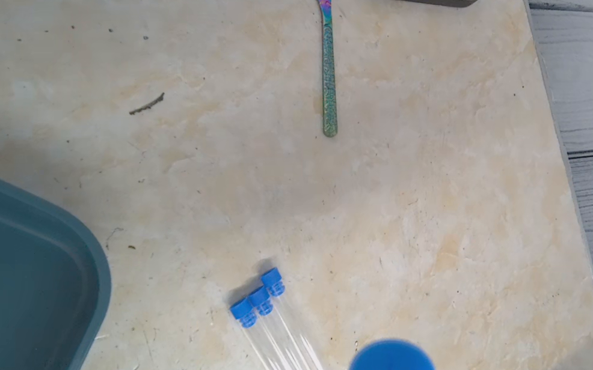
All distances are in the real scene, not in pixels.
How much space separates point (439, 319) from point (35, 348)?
344 mm

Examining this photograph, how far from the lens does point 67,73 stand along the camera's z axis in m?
0.331

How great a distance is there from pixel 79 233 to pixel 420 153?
0.320m

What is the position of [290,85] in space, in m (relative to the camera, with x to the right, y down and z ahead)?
(-0.002, -0.086, 0.393)

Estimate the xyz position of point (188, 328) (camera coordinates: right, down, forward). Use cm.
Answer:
(-8.0, 10.5, 32.8)

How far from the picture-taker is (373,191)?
40.6cm

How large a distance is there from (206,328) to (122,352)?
0.186 feet

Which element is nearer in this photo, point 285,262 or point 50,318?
point 50,318

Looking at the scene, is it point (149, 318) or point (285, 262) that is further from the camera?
point (285, 262)

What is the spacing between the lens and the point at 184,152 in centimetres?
34.9

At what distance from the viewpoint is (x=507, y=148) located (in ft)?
1.609

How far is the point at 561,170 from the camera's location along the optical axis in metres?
0.524

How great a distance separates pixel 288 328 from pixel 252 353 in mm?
35

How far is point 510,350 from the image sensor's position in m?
0.439

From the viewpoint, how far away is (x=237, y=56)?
1.242ft

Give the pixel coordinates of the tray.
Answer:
(94, 292)

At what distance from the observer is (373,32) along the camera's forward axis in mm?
438

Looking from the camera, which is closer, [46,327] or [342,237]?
[46,327]
